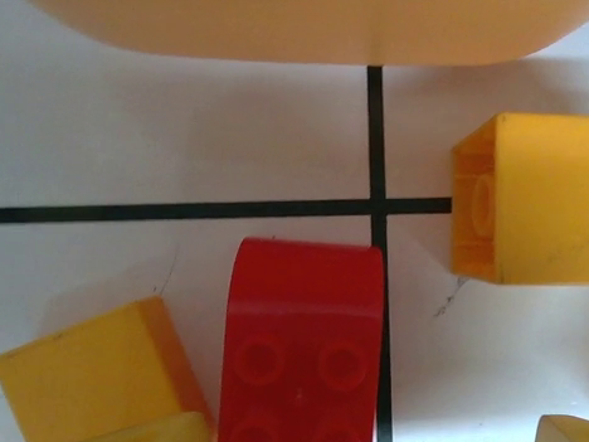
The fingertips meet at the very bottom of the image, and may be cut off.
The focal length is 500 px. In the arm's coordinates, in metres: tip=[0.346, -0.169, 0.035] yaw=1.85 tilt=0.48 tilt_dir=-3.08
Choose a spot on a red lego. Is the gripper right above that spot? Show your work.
Red lego: pixel (301, 355)
Spot straight below the gripper: (368, 426)
Offset right in the picture ≈ -0.014 m
Offset up in the picture ≈ 0.014 m
Picture right, in the arm's axes = (cos(yaw), sin(yaw)) = (cos(1.85), sin(1.85)) = (-0.276, 0.961)
Picture up, in the arm's axes = (-sin(yaw), cos(yaw)) = (-0.961, -0.276)
Move = offset right × picture right + offset up × picture up = -0.014 × (-0.276, 0.961) + 0.014 × (-0.961, -0.276) = (-0.010, -0.017) m
Target = tip + move = (0.346, -0.169) + (-0.010, -0.017) = (0.336, -0.186) m
Distance to move = √((-0.010)² + (-0.017)²) = 0.01972 m
Lined up (within 0.02 m)? 0.01972 < 0.02, so yes
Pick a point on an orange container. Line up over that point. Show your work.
Orange container: pixel (368, 4)
Spot straight below the gripper: (368, 426)
Offset right in the picture ≈ -0.003 m
Offset up in the picture ≈ 0.070 m
Picture right, in the arm's axes = (cos(yaw), sin(yaw)) = (cos(1.85), sin(1.85)) = (-0.276, 0.961)
Picture up, in the arm's axes = (-sin(yaw), cos(yaw)) = (-0.961, -0.276)
Move = offset right × picture right + offset up × picture up = -0.003 × (-0.276, 0.961) + 0.070 × (-0.961, -0.276) = (-0.066, -0.022) m
Target = tip + move = (0.346, -0.169) + (-0.066, -0.022) = (0.280, -0.191) m
Distance to move = √((-0.066)² + (-0.022)²) = 0.070 m
Lined up already (within 0.02 m)? 0.070 ≥ 0.02, so no
